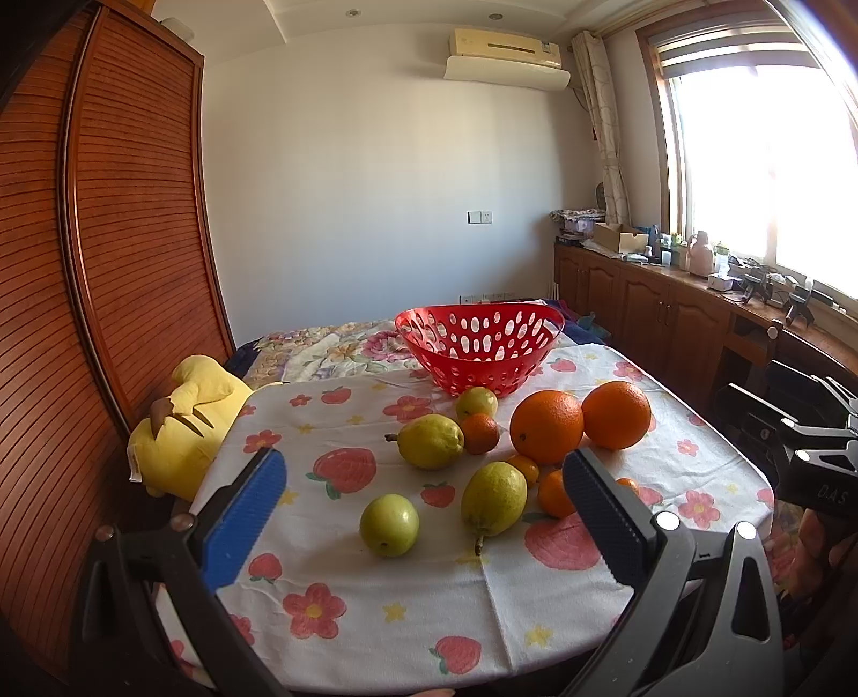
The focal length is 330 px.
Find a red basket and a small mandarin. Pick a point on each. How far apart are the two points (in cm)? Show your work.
Red basket: pixel (479, 343), depth ≈ 58.2 cm
Small mandarin: pixel (480, 433), depth ≈ 34.9 cm
Difference in the image plane ≈ 11.1 cm
Depth difference = 58.2 − 34.9 = 23.3 cm
Total distance = √(difference in the image plane² + depth difference²) = √(11.1² + 23.3²) = 25.8 cm
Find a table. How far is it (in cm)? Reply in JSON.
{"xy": [376, 633], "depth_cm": 18.0}
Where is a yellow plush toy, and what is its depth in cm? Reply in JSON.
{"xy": [185, 424], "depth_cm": 52.2}
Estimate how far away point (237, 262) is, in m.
1.973
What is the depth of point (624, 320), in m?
1.641
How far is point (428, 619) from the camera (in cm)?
19.1
